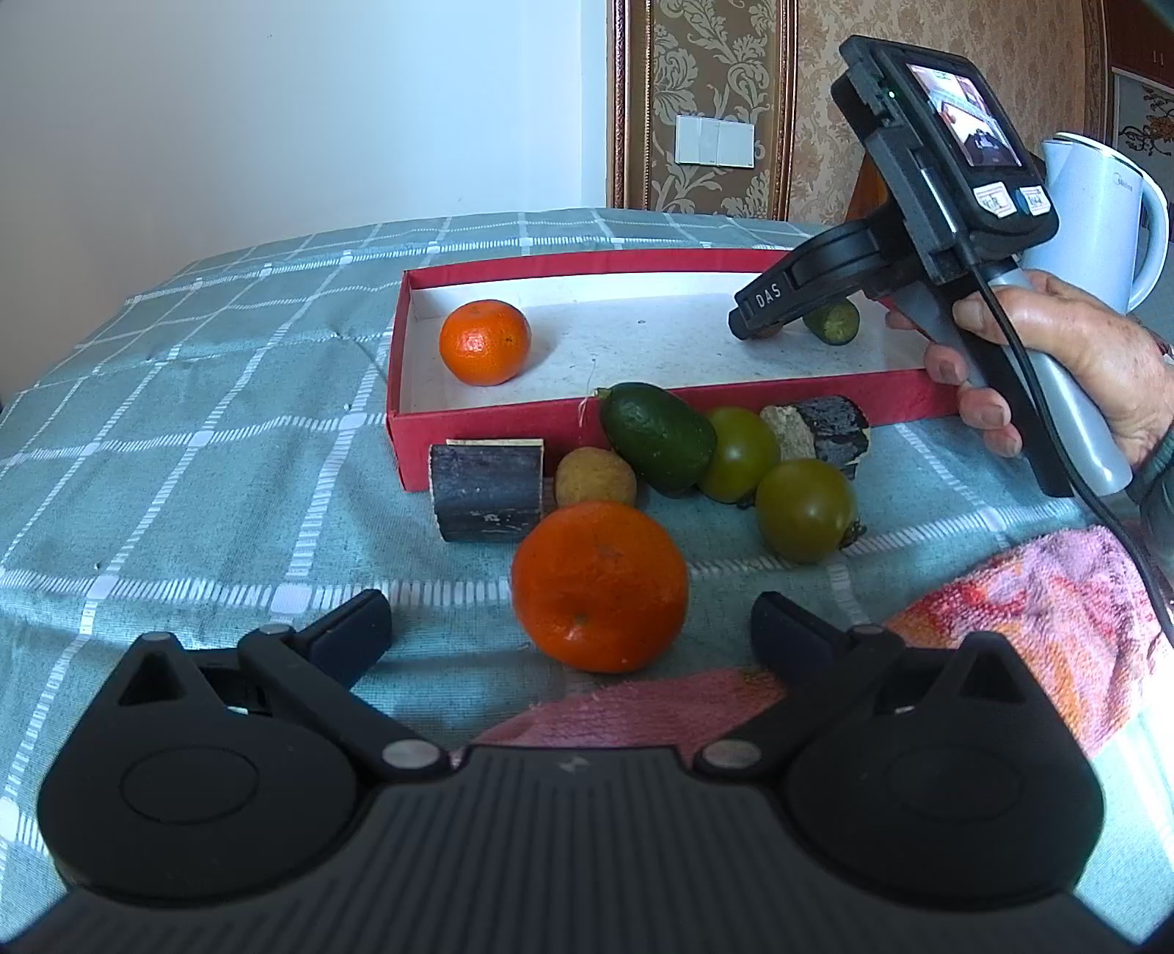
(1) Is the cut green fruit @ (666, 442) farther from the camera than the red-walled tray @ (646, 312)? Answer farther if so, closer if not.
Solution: Closer
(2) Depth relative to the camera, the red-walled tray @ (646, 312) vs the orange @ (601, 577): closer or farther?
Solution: Farther
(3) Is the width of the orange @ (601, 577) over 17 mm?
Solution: Yes
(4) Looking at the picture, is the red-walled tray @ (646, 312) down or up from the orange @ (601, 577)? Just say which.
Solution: Up
